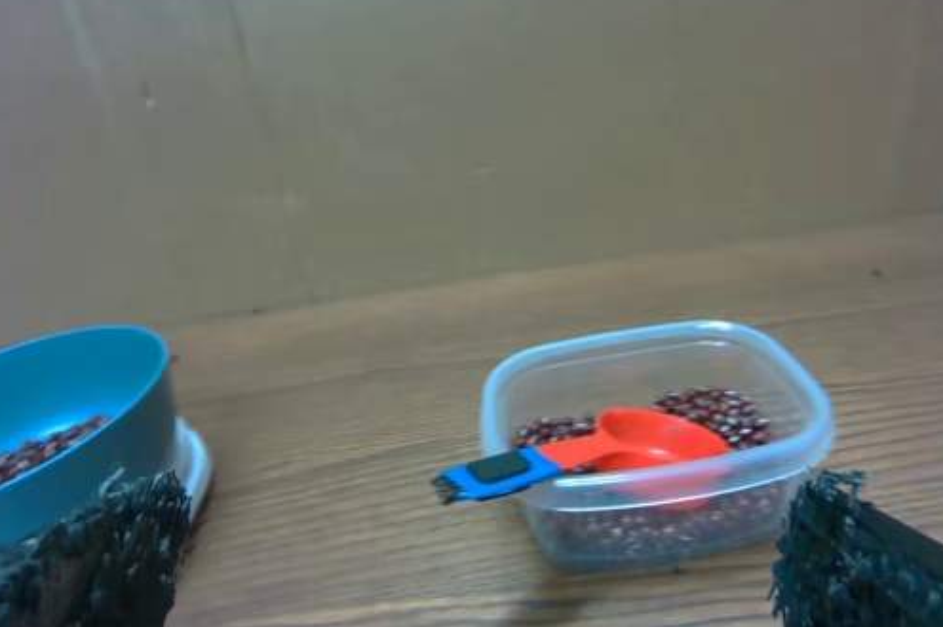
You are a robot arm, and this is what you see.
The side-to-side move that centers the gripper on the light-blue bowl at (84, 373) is 267mm left.
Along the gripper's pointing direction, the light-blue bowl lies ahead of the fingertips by 265mm.
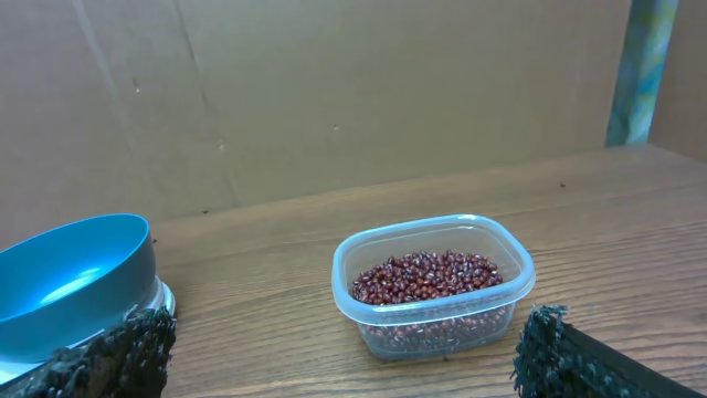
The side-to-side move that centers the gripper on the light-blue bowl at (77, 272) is 308mm left.
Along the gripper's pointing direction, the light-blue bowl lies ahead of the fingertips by 254mm.
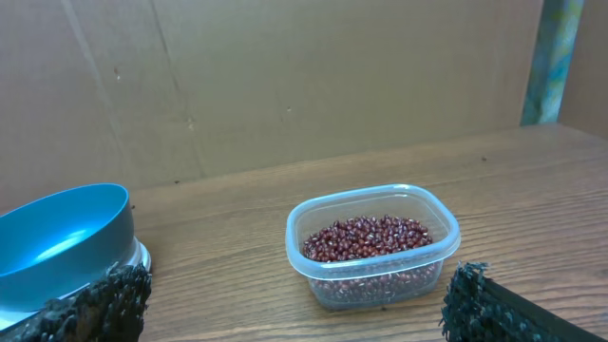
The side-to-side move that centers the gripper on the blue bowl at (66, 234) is 306mm left.
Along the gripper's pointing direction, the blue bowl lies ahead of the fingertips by 253mm.
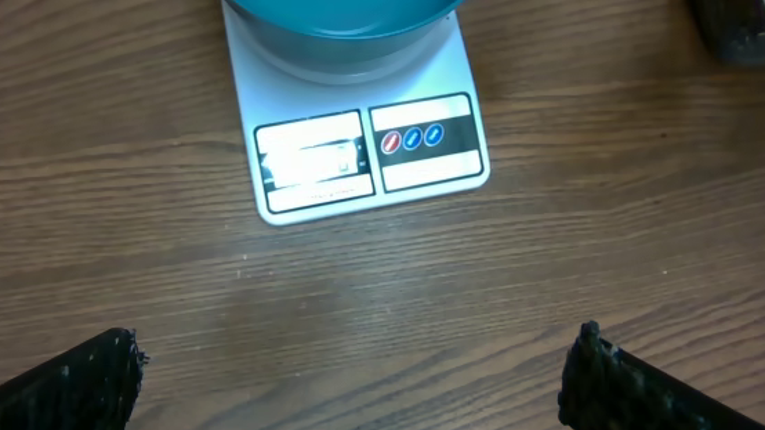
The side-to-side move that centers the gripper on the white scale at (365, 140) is 4mm right.
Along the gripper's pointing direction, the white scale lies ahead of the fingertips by 201mm.
